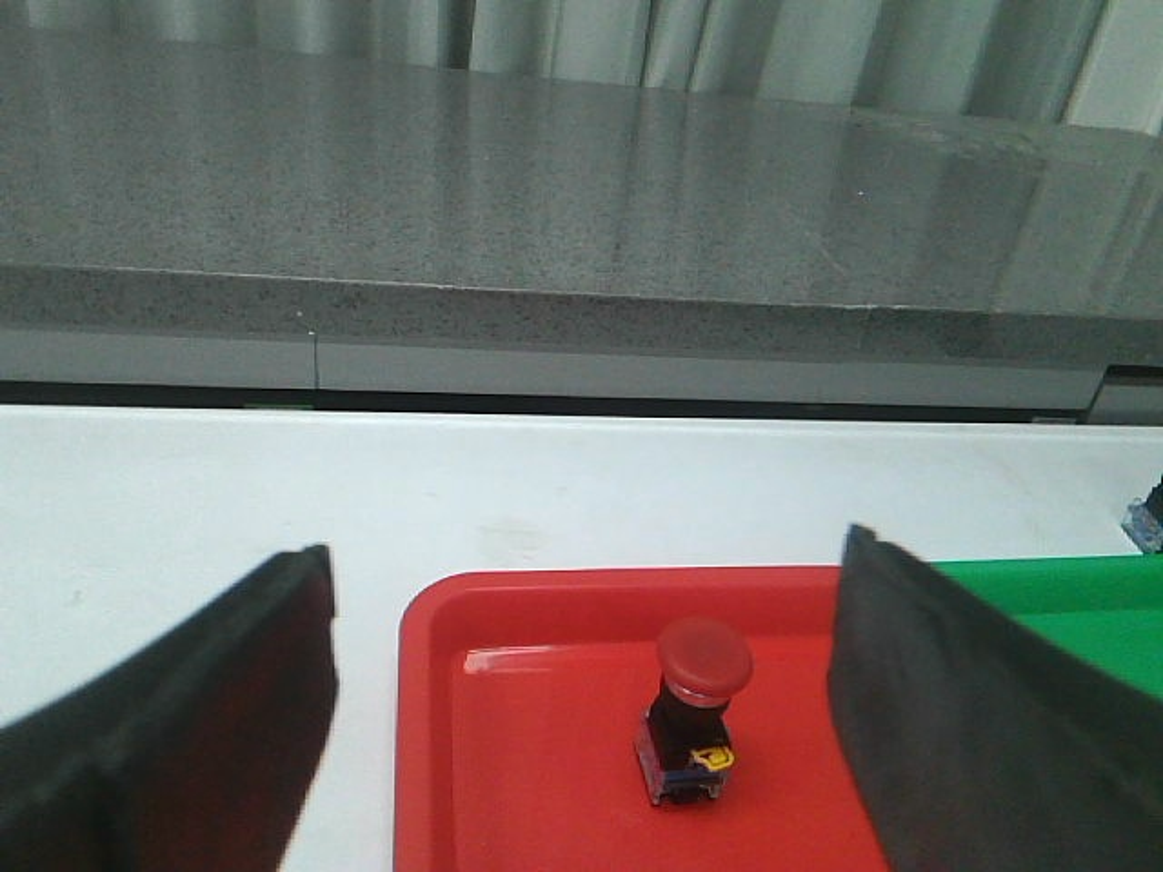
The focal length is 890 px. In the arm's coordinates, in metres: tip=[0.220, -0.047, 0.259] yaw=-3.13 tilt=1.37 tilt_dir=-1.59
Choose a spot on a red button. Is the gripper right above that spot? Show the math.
Red button: at (700, 714)
Where the gripper would land: below the image
Offset right in the image ~ 0.087 m
Offset up in the image ~ 0.157 m
Image right, in the arm's axes = (cos(yaw), sin(yaw)) = (cos(-3.13), sin(-3.13)) = (-1.000, -0.012)
Image up, in the arm's axes = (-sin(yaw), cos(yaw)) = (0.012, -1.000)
Move = offset right * image right + offset up * image up = 0.087 * (-1.000, -0.012) + 0.157 * (0.012, -1.000) = (-0.085, -0.158) m
New position = tip + move = (0.220, -0.047) + (-0.085, -0.158) = (0.135, -0.205) m
Distance to move = sqrt((-0.085)**2 + (-0.158)**2) = 0.179 m
Lined up (within 0.02 m)? 0.179 >= 0.02, so no
